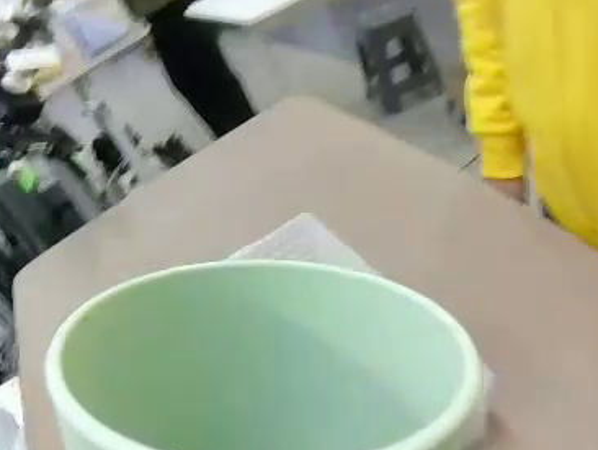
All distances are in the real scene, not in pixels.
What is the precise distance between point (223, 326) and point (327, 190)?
0.63 metres

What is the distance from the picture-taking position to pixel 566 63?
434 millimetres

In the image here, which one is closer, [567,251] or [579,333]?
[579,333]

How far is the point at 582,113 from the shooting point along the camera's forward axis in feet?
1.45

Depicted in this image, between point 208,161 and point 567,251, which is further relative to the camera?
point 208,161

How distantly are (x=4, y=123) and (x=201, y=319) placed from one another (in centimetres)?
72.2

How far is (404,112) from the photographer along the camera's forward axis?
2.53 m

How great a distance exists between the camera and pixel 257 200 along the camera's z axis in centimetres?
79.4

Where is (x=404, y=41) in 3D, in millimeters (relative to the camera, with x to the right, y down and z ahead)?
(458, -779, 2432)

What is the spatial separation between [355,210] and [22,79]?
1.506ft

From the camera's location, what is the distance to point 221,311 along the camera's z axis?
5.01 inches

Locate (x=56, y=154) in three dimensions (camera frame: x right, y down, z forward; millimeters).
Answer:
(-331, -102, 767)

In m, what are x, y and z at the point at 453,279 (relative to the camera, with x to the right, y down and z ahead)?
(0.149, 0.050, 0.557)

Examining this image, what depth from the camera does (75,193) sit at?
2095 mm

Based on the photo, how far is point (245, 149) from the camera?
3.027 feet

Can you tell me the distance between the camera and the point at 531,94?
1.628ft

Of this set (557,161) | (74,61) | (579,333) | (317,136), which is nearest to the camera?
(579,333)

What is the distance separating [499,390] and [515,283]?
0.380ft

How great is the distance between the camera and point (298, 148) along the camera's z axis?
2.837ft

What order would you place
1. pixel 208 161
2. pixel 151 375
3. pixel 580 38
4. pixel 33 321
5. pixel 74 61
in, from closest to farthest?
pixel 151 375, pixel 580 38, pixel 33 321, pixel 208 161, pixel 74 61

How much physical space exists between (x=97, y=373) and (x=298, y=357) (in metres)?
0.05

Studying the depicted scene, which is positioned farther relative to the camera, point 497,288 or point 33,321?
point 33,321

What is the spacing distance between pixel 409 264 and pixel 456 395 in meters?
0.51
